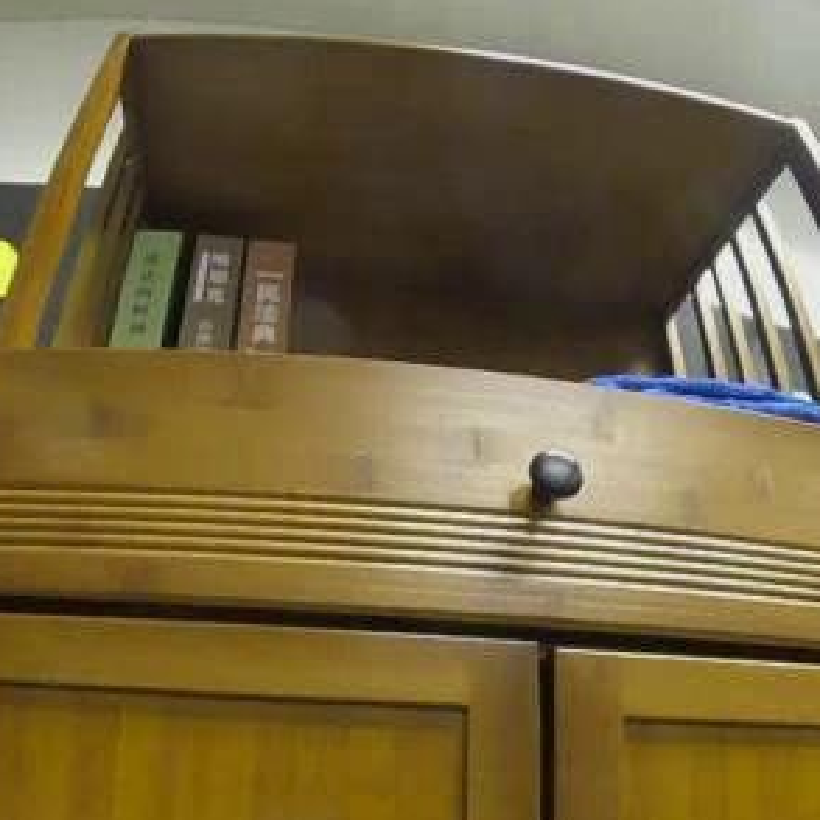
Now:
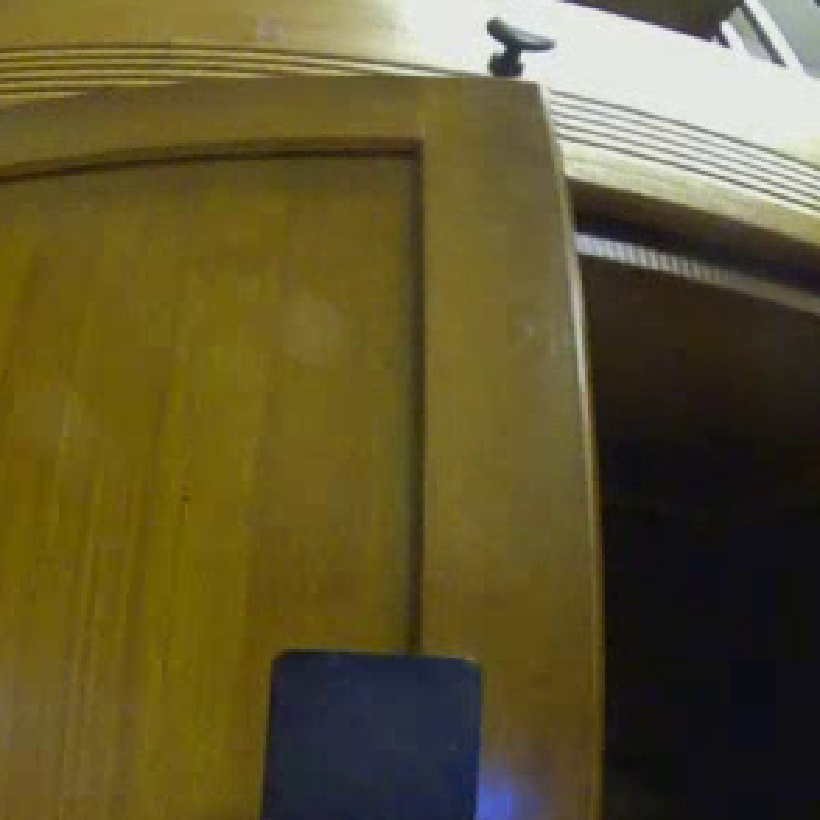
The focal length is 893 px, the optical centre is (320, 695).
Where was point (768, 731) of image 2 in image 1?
out of view
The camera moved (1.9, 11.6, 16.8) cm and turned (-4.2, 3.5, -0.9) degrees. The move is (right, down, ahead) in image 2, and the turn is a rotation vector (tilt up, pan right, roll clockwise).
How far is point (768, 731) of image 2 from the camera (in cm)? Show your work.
Match in image 1: out of view, so can't triangulate
Depth by eye: about 52.0 cm
